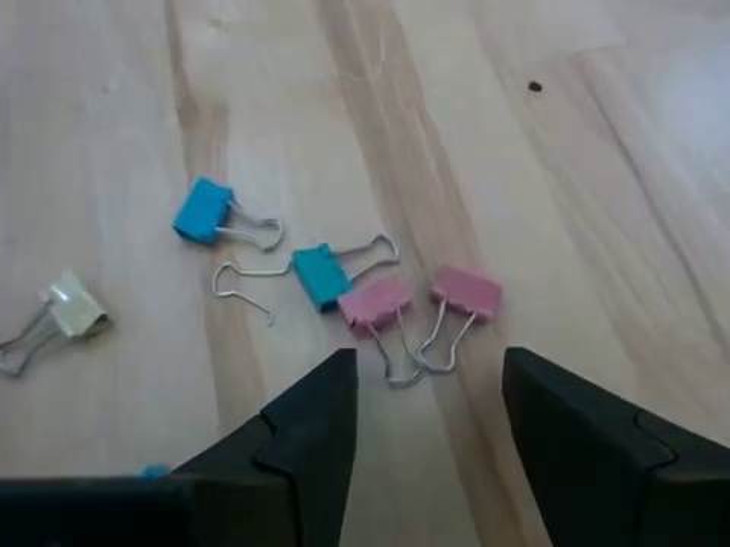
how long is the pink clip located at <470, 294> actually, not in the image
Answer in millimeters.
It measures roughly 17 millimeters.

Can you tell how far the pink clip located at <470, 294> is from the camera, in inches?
Its depth is about 4.8 inches.

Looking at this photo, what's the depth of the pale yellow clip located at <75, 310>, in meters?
Somewhere near 0.116 meters.

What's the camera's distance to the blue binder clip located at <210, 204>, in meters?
Somewhere near 0.126 meters.

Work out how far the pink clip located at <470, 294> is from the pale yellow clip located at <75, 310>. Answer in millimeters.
Around 95 millimeters, point to point.

